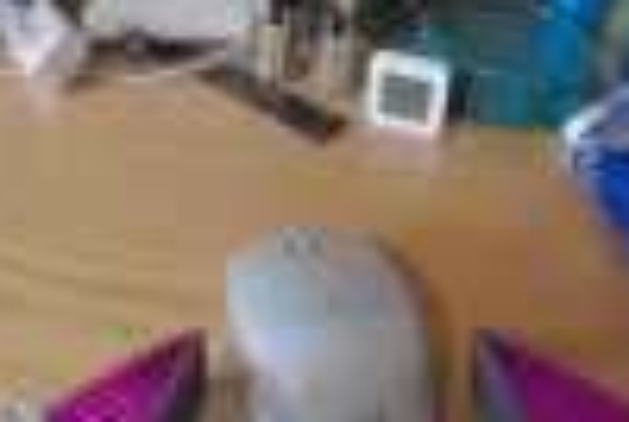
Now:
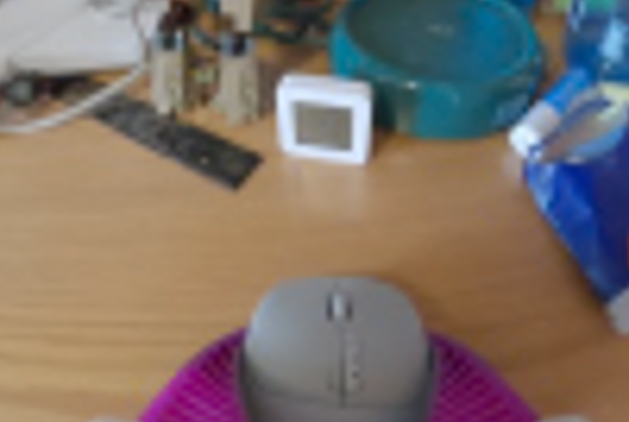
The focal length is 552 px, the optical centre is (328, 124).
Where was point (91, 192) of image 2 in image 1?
[192, 133]
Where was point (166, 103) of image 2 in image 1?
[267, 72]
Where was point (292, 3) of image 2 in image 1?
[384, 8]
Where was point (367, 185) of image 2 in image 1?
[438, 153]
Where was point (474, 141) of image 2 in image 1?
[533, 131]
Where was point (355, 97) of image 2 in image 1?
[435, 71]
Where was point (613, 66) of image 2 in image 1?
out of view
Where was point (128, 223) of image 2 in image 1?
[224, 160]
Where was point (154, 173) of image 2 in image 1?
[251, 125]
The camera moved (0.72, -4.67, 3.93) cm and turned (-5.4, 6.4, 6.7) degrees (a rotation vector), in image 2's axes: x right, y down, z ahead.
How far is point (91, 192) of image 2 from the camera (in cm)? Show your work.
Same point in image 1: (192, 133)
Lens distortion: too large to triangulate
Estimated depth ≈ 26.0 cm
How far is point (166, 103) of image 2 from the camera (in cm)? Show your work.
Same point in image 1: (267, 72)
Lens distortion: small
With the camera's turn undone = (267, 72) rotated by (5.4, -6.4, -6.7) degrees = (193, 29)
Disparity in y = 29 − 103 = -74 px
Pixels from centre = 29 − 124 = -95 px
Depth = (focal length × move down − pixels from centre × move ahead) / disparity = (552 × (-4.67) − (-95) × 3.93) / (-74) = (-2577.84 − (-373.35)) / (-74) = -2204.49 / (-74) = 29.8 cm
